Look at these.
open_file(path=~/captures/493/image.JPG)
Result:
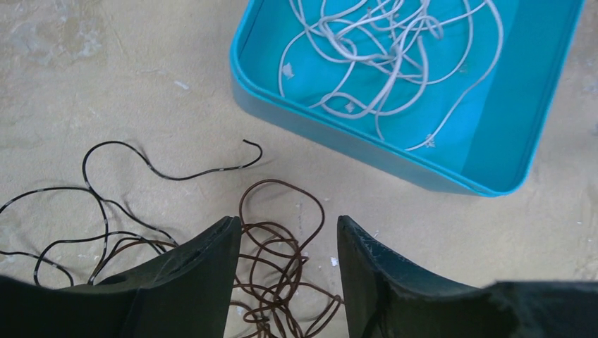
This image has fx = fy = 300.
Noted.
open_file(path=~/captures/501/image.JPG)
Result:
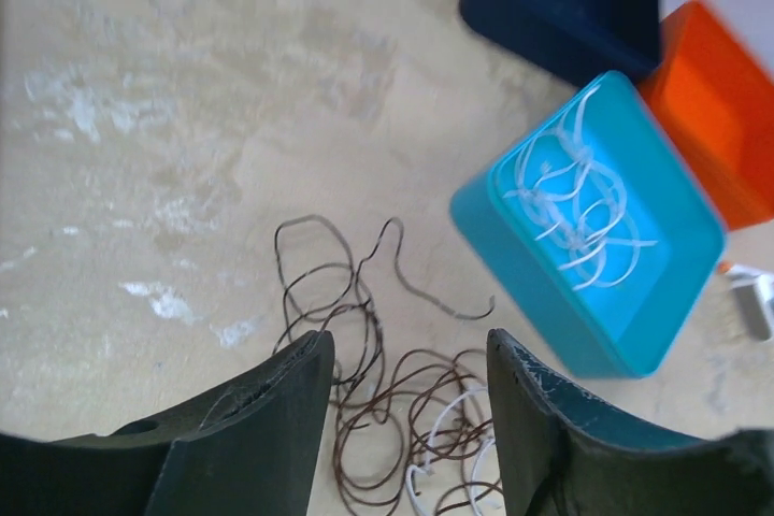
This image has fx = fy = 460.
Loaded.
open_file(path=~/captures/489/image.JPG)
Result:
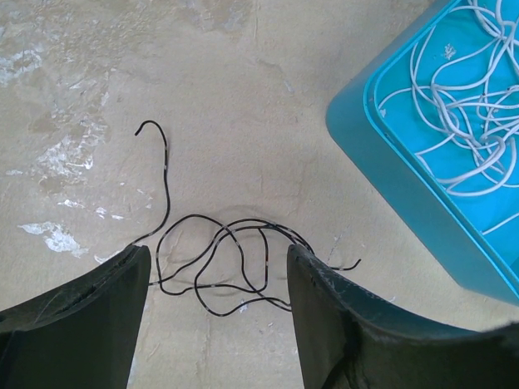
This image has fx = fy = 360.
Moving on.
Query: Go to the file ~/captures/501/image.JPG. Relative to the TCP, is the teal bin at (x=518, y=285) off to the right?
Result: Yes
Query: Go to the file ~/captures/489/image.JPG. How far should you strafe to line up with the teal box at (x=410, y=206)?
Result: Right by 122mm
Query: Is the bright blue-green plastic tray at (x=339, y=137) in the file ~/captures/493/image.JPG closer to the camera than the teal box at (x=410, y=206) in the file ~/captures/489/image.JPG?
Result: Yes
